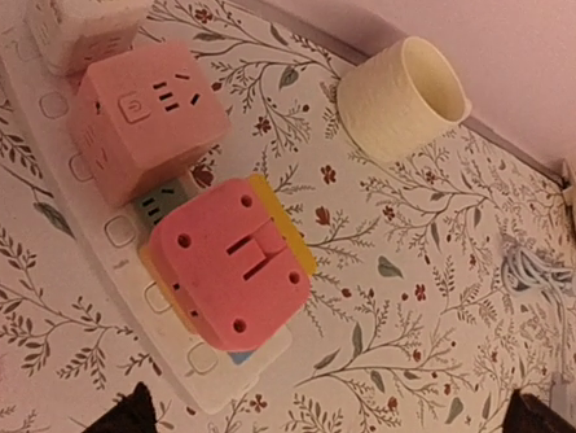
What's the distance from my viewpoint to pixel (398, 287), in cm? ~38.4cm
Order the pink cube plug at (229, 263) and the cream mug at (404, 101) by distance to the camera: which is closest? The pink cube plug
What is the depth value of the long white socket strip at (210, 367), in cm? ~23.9cm
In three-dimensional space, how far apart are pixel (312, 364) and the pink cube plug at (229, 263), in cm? ~16.7cm
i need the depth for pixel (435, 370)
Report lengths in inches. ~15.1in
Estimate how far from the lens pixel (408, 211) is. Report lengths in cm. ~42.2cm
